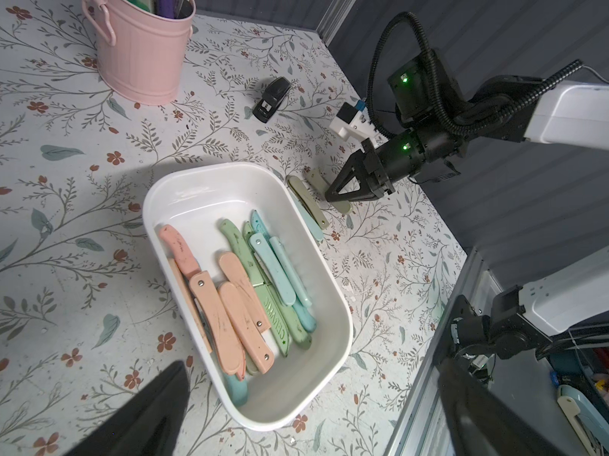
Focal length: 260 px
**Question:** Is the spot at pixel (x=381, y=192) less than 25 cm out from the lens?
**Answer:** no

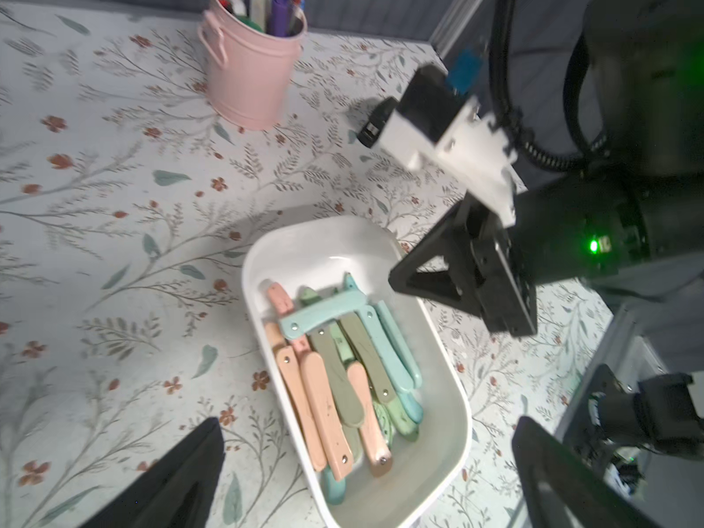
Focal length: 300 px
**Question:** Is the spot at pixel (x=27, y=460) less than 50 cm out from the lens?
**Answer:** yes

